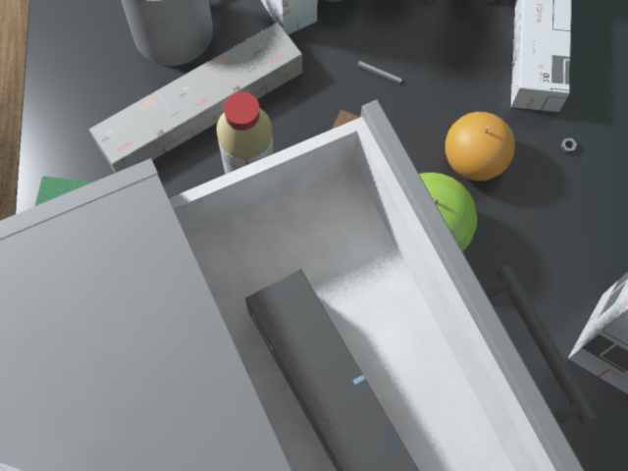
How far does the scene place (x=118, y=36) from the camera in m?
0.946

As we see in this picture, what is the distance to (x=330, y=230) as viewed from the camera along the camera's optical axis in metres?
0.673

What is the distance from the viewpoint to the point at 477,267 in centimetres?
86.5

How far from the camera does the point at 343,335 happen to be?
64.6 cm

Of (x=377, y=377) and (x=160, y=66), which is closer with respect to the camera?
(x=377, y=377)

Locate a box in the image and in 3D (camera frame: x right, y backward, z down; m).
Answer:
[197,99], at (-0.111, -0.881, -0.130)

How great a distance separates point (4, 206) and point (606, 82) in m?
1.194

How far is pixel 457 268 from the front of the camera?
58.9 cm

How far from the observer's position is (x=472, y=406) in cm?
63.0

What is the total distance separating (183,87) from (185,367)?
403mm

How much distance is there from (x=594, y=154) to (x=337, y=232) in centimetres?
35.6

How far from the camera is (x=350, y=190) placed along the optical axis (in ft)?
2.244

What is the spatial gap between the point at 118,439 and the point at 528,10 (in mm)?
605

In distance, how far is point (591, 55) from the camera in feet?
3.097

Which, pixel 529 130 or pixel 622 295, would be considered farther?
pixel 529 130

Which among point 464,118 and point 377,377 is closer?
point 377,377

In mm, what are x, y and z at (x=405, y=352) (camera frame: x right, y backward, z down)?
(64, -643, 82)

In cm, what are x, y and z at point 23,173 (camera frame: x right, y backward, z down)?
(-28.2, -89.3, -6.0)
